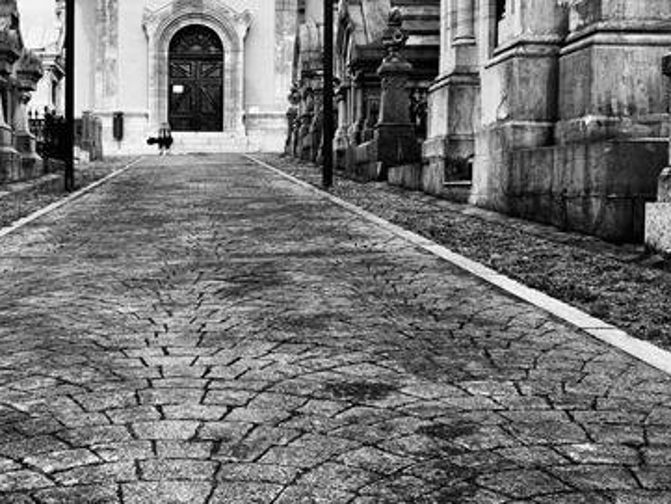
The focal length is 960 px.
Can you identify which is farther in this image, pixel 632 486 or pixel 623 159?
pixel 623 159

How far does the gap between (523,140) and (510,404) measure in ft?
29.4

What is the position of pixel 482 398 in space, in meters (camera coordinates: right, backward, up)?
(0.64, -4.48, -0.66)

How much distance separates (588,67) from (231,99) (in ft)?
129

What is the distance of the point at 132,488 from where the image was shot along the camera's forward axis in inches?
125

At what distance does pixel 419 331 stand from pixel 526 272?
2642 mm

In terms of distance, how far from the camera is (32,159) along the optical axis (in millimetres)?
22284

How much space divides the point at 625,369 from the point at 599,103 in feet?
22.6

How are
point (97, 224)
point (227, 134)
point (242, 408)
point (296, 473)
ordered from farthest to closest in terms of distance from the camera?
point (227, 134) → point (97, 224) → point (242, 408) → point (296, 473)

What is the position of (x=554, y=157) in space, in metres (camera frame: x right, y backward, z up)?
(2.53, -11.78, 1.13)

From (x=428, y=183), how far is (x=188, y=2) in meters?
35.3

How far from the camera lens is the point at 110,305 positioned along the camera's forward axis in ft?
21.3

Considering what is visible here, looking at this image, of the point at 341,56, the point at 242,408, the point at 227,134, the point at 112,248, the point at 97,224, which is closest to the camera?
the point at 242,408

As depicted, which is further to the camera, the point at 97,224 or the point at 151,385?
the point at 97,224

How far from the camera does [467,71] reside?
16.6m

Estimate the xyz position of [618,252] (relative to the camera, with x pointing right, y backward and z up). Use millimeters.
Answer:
(2627, -9581, 7)

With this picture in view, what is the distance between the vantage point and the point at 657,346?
569cm

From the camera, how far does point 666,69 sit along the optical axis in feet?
30.2

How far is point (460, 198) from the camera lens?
1585 centimetres

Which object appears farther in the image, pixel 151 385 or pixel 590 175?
pixel 590 175

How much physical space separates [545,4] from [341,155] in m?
13.1

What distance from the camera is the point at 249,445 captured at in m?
3.67

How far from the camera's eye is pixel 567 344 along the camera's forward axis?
18.7ft
